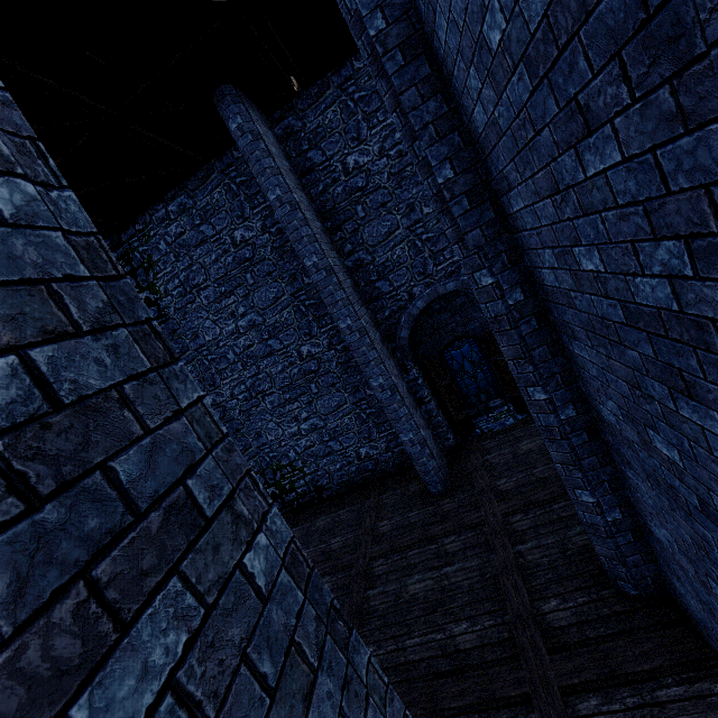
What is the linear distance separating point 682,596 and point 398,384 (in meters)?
5.69

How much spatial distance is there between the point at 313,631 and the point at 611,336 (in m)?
2.62

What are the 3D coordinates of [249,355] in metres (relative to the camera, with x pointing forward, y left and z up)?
(10.43, 3.18, 0.11)

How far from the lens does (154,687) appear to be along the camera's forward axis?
89 cm

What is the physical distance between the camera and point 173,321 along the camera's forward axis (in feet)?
34.6

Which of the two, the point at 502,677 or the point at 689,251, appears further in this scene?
the point at 502,677

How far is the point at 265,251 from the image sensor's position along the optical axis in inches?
376

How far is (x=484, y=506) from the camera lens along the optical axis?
24.7ft

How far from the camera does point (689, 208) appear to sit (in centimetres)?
136

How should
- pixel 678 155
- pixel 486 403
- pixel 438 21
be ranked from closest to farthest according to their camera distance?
1. pixel 678 155
2. pixel 438 21
3. pixel 486 403

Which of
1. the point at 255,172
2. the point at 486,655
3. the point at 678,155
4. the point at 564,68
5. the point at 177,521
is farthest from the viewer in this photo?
the point at 255,172

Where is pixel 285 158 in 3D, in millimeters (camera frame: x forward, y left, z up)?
(8391, 1717, 4680)

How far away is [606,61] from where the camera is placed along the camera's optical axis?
1413 mm

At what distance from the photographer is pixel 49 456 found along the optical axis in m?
0.91

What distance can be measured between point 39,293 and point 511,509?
25.8 feet

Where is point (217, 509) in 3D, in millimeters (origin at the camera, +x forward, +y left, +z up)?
(1308, 517, -550)

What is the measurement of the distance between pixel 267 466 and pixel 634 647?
370 inches

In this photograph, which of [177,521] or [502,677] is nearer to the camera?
[177,521]

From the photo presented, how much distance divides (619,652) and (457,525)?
3348mm

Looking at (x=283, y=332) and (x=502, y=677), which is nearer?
(x=502, y=677)

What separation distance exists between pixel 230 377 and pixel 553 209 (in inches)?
388

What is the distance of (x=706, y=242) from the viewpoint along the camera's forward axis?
137cm

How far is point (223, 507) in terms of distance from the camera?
1.34 meters
